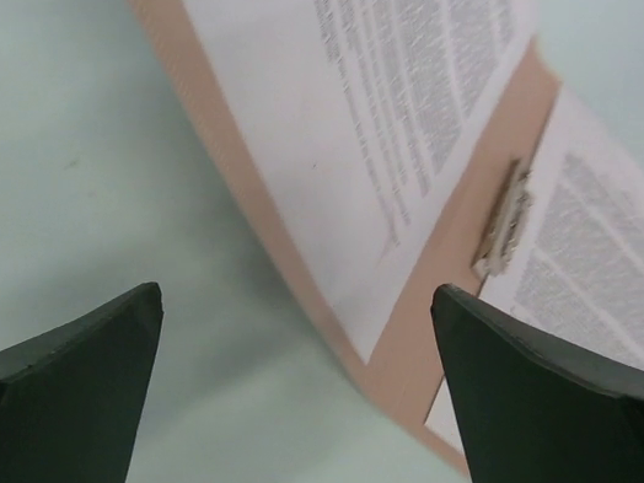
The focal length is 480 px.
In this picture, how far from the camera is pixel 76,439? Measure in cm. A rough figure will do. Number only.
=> 10
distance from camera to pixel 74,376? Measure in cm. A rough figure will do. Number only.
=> 10
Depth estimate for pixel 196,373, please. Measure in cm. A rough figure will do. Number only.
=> 20
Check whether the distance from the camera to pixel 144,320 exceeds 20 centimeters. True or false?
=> False
